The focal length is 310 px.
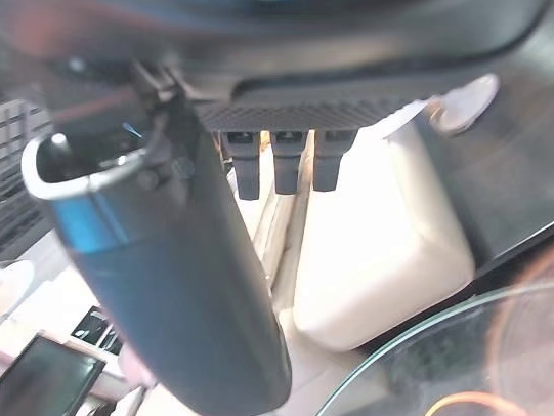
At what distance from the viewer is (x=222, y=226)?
6.2 centimetres

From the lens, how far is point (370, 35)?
47 mm

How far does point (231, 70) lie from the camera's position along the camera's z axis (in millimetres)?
51

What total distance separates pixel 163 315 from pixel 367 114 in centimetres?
6.2

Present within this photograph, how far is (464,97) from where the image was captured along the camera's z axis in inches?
26.45

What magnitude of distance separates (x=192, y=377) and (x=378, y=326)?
533 mm

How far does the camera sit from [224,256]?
62 millimetres

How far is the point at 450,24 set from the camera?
0.152ft

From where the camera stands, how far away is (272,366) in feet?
0.261

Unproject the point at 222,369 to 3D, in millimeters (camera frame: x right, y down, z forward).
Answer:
(-13, 37, 70)

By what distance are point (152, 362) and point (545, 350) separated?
219mm

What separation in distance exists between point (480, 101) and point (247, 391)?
0.744m

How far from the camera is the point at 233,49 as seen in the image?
0.047 m

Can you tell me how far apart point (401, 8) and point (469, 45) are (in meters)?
0.014

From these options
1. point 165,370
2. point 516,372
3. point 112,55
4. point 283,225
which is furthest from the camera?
point 283,225

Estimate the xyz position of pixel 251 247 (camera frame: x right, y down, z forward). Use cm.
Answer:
(-0.6, 0.9, 7.3)

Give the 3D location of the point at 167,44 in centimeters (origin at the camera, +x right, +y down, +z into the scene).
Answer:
(-1.6, -2.4, 4.6)

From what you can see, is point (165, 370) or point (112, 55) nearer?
point (112, 55)

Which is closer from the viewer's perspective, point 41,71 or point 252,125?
point 41,71

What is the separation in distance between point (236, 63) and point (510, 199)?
0.548 m

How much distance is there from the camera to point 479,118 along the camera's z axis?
626mm

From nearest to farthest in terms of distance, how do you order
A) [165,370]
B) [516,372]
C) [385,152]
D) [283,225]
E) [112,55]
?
1. [112,55]
2. [165,370]
3. [516,372]
4. [385,152]
5. [283,225]

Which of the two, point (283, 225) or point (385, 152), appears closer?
point (385, 152)
